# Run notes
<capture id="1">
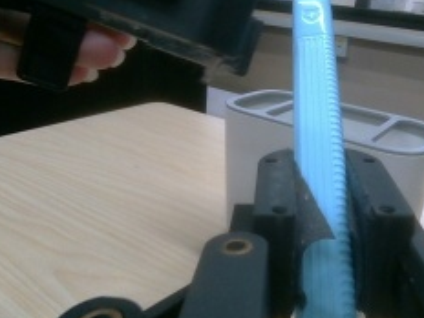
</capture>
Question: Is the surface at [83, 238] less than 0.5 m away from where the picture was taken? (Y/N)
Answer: Y.

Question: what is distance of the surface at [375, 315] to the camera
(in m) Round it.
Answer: 0.07 m.

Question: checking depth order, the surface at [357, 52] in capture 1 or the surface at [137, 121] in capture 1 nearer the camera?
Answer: The surface at [137, 121] in capture 1.

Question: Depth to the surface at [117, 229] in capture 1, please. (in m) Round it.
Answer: 0.34 m.

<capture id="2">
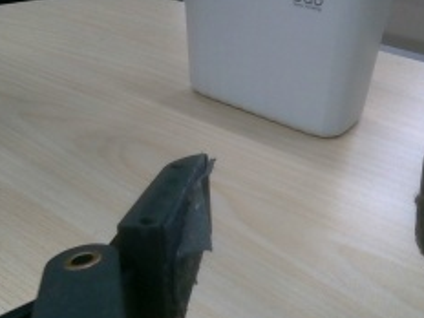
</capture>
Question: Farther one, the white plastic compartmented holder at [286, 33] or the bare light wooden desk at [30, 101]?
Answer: The bare light wooden desk.

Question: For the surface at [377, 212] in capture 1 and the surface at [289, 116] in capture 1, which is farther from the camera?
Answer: The surface at [289, 116] in capture 1.

